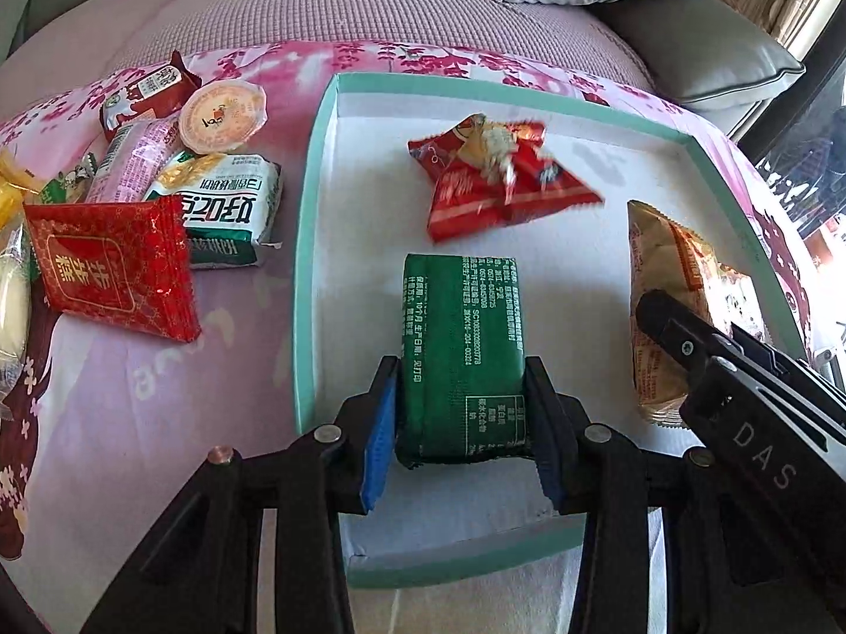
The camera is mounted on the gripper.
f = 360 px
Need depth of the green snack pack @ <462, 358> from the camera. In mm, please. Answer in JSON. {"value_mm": 110}
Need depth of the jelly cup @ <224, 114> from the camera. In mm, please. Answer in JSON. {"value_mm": 141}
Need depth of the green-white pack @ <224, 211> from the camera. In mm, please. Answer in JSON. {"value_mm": 121}
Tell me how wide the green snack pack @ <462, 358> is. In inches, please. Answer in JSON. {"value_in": 1.5}
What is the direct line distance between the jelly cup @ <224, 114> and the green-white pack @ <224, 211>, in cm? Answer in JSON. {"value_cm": 6.4}
